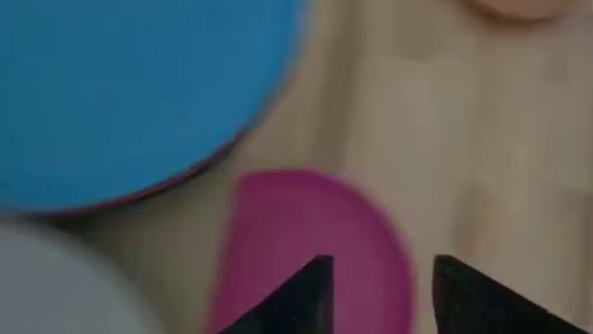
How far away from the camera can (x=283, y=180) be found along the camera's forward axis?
0.360m

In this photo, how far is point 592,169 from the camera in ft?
1.335

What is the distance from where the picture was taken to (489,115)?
407 millimetres

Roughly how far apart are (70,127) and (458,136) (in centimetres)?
31.6

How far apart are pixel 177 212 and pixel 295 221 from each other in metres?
0.090

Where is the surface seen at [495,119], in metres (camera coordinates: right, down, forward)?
(0.184, -0.044, 0.406)

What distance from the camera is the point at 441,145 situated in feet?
1.294

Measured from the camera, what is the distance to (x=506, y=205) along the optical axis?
1.274 ft

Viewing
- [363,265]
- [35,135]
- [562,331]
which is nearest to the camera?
[562,331]

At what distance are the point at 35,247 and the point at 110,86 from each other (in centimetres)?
7.8

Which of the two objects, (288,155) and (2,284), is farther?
(288,155)

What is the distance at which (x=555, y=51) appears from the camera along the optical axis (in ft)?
1.412

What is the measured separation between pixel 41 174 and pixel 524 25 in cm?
43.2

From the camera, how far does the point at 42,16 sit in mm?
195

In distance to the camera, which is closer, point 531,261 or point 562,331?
point 562,331

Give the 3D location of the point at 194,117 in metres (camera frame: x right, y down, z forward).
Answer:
(-0.039, -0.019, 0.185)

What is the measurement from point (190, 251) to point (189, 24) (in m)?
0.197

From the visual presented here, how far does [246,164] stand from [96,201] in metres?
0.206

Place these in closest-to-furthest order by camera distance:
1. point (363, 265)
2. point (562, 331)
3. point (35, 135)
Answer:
point (562, 331), point (35, 135), point (363, 265)

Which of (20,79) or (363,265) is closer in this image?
(20,79)

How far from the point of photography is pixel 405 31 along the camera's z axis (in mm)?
415

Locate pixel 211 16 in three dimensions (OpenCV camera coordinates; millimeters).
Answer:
(-35, -63, 201)

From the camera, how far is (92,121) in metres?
0.184
